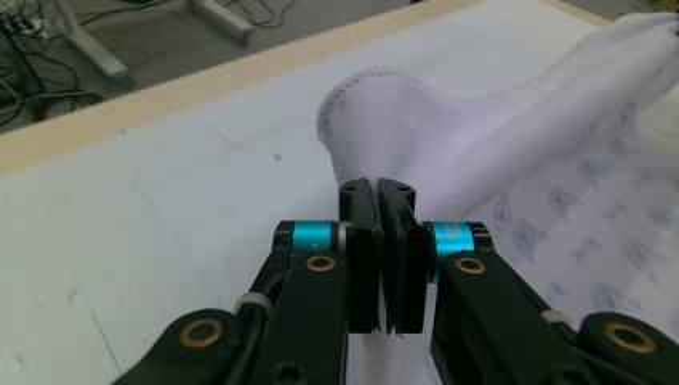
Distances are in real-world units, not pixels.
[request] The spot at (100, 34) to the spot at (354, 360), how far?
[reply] About 1.911 m
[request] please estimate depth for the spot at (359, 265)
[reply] About 0.081 m
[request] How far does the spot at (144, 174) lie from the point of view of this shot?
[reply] About 0.245 m
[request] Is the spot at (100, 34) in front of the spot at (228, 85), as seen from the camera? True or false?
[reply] False
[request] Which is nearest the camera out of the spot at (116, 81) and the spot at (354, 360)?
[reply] The spot at (354, 360)
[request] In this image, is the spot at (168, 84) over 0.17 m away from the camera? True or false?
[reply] True
